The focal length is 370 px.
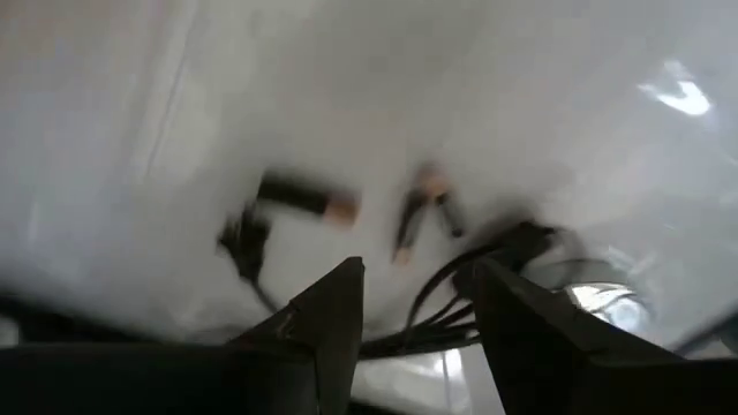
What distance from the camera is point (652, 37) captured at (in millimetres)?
164

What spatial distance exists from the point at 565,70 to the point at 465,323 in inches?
6.66

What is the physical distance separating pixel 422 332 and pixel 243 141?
0.175 metres

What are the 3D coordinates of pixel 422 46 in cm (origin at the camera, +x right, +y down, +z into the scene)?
(2.2, -7.1, 16.1)

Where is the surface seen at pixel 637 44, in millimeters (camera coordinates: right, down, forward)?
(119, -75, 165)

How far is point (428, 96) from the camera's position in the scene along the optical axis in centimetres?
17.3

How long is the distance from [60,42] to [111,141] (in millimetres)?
43

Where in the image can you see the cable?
(461, 277)

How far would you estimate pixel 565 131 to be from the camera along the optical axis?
188 millimetres

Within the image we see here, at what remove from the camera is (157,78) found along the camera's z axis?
0.161 metres

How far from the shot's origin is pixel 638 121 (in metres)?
0.187

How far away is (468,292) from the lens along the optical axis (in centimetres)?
23.8

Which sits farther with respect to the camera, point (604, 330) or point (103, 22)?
point (103, 22)

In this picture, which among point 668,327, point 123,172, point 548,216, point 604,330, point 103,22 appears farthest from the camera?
point 668,327

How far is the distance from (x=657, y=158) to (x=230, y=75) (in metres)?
0.221

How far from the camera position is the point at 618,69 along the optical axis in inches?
6.74

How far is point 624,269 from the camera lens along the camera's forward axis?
0.245m

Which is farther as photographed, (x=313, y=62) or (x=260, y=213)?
(x=260, y=213)
